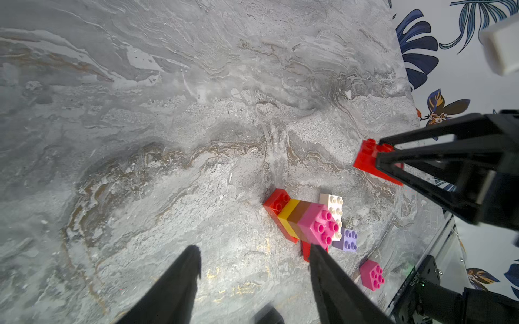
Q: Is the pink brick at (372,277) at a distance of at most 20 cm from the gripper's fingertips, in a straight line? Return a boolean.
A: false
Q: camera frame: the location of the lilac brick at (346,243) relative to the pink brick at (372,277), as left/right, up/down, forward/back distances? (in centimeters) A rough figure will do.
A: left 6 cm, then up 7 cm, then back 3 cm
